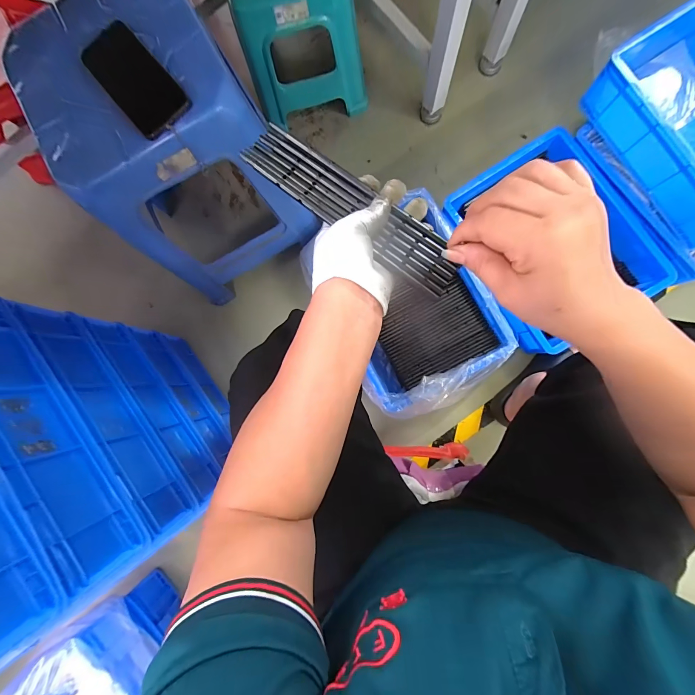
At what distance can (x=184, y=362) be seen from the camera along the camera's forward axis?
2.399ft

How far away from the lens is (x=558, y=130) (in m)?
0.698

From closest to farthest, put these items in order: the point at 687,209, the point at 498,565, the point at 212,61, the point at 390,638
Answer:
the point at 390,638
the point at 498,565
the point at 212,61
the point at 687,209

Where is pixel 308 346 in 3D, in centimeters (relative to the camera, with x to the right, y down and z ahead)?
(-3.1, -0.1, 24.8)

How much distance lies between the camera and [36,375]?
0.404 meters

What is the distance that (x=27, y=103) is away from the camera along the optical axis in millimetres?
427

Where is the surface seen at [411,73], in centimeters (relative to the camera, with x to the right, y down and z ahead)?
(17.7, -75.7, 86.8)

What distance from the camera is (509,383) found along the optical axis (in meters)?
0.738

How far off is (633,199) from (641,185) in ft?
0.096

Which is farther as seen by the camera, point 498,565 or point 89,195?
point 89,195

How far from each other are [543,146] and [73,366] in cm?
100.0

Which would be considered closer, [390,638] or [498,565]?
[390,638]

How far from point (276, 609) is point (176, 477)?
0.385 m

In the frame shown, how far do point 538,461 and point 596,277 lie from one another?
0.894ft

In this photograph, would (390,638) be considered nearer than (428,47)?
Yes

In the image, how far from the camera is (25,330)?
0.417m

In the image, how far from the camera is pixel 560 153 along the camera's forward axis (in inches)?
28.01

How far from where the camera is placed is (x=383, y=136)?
2.674 ft

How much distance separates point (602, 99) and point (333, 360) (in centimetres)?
83.4

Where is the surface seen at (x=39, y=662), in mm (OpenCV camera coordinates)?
(-576, 590, 588)

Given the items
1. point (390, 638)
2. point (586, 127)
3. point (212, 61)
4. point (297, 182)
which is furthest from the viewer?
point (586, 127)

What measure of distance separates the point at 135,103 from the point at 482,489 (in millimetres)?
679

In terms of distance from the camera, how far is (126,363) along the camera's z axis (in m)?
0.556
